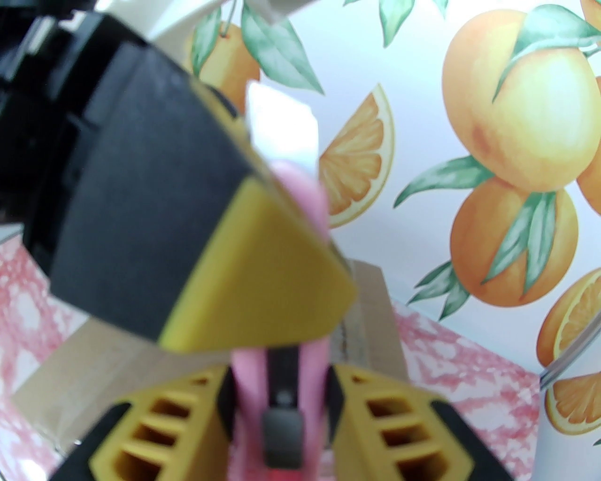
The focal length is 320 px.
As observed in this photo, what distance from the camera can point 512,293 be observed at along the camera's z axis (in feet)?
1.494

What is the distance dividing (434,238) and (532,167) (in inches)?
9.04

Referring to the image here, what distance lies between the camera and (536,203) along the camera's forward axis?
0.380m

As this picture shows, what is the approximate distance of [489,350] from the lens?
49.6 cm

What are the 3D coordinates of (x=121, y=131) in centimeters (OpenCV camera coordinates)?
(-2.8, -1.7, 4.8)

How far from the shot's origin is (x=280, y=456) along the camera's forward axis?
72mm

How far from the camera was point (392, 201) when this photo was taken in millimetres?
534

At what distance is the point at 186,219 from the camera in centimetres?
4.8

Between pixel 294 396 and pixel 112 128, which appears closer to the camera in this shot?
pixel 112 128

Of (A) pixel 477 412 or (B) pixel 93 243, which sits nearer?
(B) pixel 93 243

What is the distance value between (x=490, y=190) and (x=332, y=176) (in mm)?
295

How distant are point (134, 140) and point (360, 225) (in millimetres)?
568

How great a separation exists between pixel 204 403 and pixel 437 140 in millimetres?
504

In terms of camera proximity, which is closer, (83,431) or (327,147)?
(83,431)

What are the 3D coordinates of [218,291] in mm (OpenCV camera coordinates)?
(-10, 11, 49)

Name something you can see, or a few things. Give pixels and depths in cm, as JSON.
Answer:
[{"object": "pink plastic box cutter", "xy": [307, 362], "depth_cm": 7.9}]

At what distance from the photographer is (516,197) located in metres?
0.400

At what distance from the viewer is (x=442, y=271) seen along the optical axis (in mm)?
528
